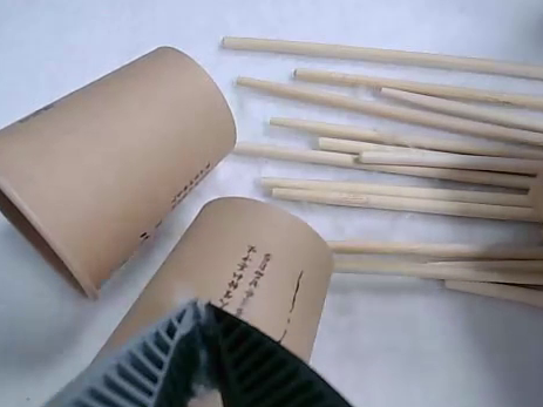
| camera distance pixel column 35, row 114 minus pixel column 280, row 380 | 0.07 m |
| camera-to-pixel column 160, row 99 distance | 0.18 m |
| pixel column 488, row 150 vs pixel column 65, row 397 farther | Pixel column 488, row 150 |
